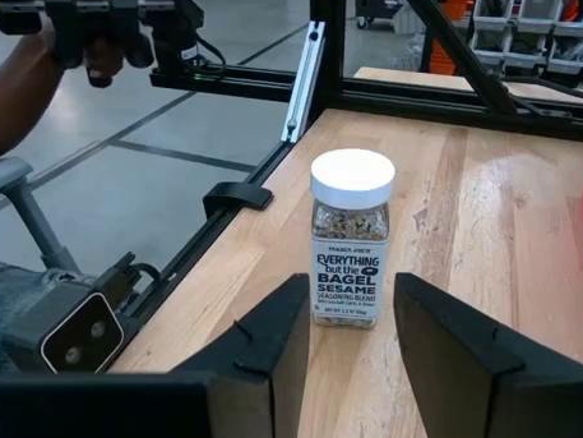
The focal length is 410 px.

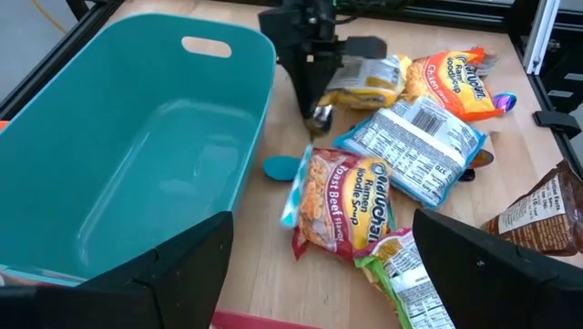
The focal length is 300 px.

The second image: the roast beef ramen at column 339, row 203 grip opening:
10.3 cm
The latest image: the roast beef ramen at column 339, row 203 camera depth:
29.2 cm
